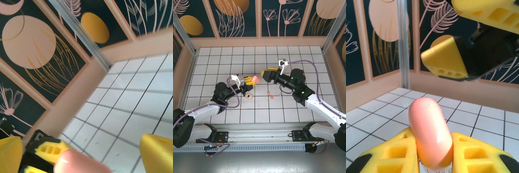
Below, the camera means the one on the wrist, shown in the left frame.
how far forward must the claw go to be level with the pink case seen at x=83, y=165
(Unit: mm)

About 26 millimeters

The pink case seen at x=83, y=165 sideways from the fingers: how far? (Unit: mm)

Right: 4 millimeters

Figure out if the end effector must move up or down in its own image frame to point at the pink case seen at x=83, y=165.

Down

